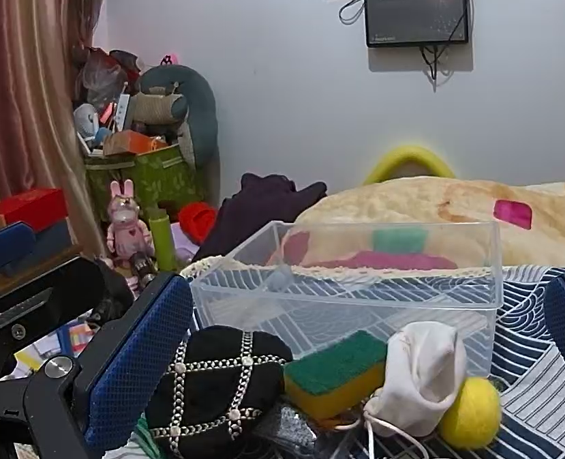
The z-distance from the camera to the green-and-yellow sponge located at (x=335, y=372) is 244 mm.
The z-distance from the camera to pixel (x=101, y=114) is 1910 mm.
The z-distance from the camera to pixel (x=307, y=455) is 238 mm.
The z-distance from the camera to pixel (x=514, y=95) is 1351 mm.
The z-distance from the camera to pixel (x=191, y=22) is 1832 mm.
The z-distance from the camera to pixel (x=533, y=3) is 1181 mm.
